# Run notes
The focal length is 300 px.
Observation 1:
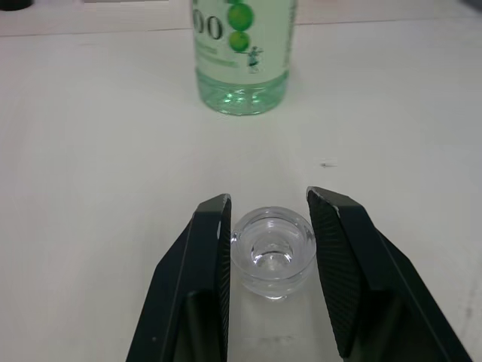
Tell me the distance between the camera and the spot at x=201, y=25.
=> 16.1 centimeters
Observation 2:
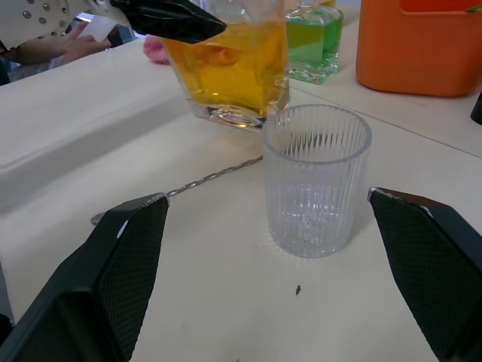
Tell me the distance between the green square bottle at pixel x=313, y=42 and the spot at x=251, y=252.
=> 31.0 centimeters
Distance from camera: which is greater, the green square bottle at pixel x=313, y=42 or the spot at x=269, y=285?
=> the green square bottle at pixel x=313, y=42
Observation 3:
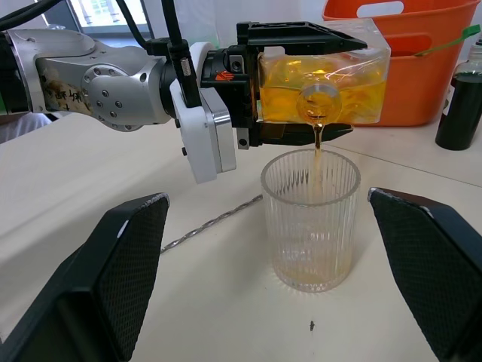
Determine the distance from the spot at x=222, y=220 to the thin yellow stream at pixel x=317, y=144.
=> 13.9 centimeters
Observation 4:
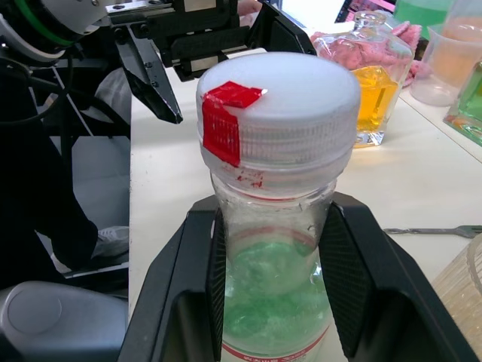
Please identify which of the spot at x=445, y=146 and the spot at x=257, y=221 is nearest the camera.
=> the spot at x=257, y=221
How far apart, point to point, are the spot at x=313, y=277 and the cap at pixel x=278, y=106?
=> 6.3 centimeters
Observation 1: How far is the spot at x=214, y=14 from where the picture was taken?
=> 15.2 centimeters
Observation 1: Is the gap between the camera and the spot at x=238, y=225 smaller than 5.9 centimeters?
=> no
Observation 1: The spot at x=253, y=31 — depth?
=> 15.4 centimeters
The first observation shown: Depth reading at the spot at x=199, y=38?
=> 16.8 centimeters
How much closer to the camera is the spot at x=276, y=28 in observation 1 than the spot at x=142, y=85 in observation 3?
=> 4.3 centimeters
